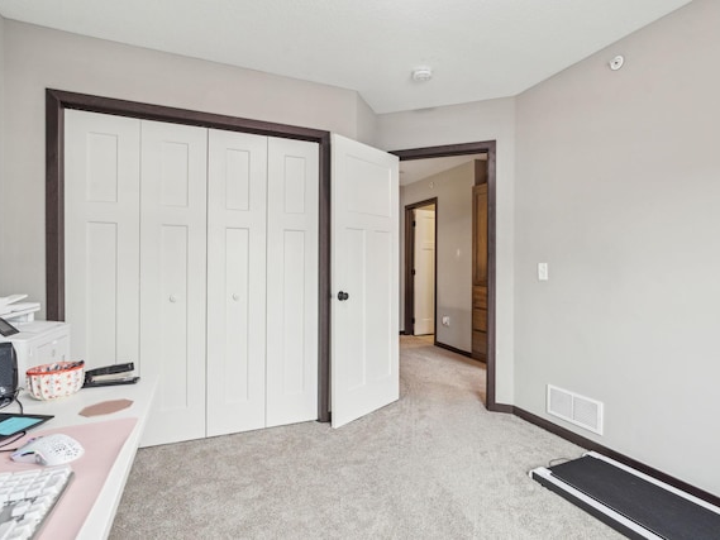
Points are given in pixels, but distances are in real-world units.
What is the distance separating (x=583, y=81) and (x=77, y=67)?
2990 mm

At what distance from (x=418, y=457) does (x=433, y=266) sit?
447 centimetres

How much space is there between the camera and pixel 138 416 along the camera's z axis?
3.79 ft

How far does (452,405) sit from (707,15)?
279 centimetres

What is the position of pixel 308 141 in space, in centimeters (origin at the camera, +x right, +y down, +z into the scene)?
(-37, -92, 280)

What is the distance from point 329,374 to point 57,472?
2.07 meters

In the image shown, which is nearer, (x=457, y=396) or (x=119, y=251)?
(x=119, y=251)

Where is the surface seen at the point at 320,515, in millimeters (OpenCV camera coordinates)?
(-174, 1100, 1756)

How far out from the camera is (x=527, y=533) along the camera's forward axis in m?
1.63

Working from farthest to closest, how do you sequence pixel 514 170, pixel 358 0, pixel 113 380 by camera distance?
pixel 514 170, pixel 358 0, pixel 113 380

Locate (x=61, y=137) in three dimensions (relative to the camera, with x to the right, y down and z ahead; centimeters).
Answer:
(-166, -74, 222)

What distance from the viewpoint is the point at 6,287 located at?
2.12m

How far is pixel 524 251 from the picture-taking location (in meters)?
2.87

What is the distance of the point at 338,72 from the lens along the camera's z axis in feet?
8.64

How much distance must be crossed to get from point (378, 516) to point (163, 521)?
3.08 feet

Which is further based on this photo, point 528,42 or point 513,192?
point 513,192

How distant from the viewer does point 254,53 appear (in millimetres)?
2415

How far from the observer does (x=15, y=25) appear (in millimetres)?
2133

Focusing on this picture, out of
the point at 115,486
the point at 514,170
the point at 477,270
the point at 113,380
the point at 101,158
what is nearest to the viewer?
the point at 115,486

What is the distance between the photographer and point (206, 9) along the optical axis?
200 centimetres

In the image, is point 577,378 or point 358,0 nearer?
point 358,0

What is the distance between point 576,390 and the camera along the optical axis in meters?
2.47

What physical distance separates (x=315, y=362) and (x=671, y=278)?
219 cm
